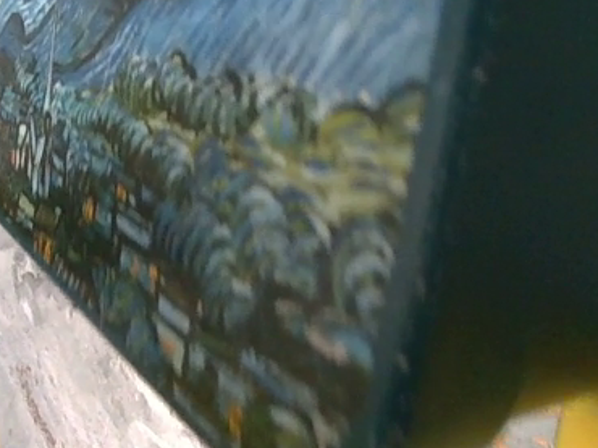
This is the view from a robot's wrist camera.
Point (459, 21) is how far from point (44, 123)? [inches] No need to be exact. It's about 3 in.
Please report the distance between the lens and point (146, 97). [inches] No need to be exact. It's 3 in away.
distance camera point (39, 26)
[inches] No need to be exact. Close to 4 in.
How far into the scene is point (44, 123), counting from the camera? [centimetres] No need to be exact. I'd estimate 9 cm.
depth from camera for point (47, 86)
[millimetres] It's about 94 mm away.
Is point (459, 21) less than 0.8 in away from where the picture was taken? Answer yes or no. No
